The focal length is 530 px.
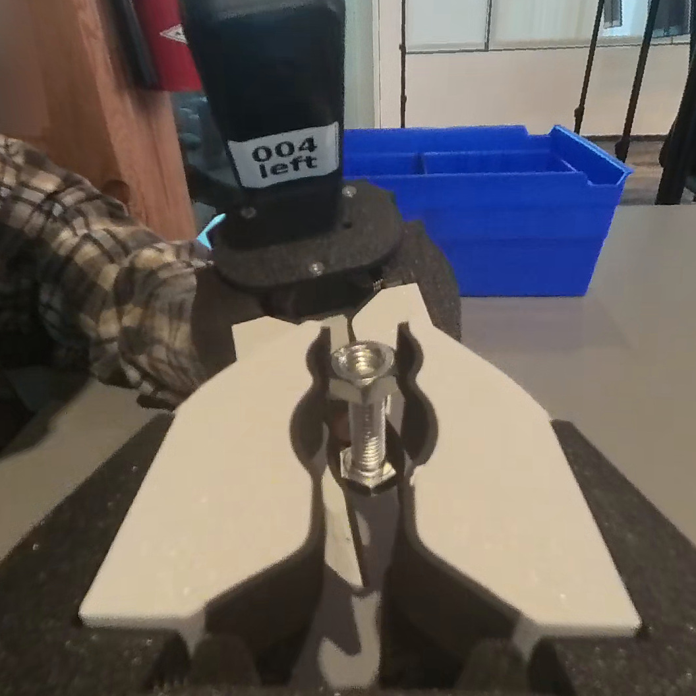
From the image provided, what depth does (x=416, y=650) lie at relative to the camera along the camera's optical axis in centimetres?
19.0

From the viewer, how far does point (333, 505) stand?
0.14m

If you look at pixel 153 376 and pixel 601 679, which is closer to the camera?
pixel 601 679

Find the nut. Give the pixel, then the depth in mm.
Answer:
[363, 468], 144 mm

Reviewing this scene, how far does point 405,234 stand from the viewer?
0.666 ft

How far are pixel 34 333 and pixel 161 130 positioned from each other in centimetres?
47.0

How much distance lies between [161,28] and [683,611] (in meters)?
0.75

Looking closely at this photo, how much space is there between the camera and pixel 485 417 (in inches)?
3.69

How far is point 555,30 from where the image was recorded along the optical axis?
453.3 cm

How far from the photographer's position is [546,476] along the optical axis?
0.268 ft

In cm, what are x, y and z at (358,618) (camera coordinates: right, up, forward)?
(0.4, -10.7, 20.3)

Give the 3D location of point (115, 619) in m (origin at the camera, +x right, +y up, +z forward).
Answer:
(-0.027, -0.032, 0.062)

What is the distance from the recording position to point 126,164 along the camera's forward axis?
0.69 metres

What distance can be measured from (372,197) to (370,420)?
0.357 ft

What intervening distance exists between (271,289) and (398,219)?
5.5 centimetres

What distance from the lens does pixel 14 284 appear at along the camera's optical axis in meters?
0.37
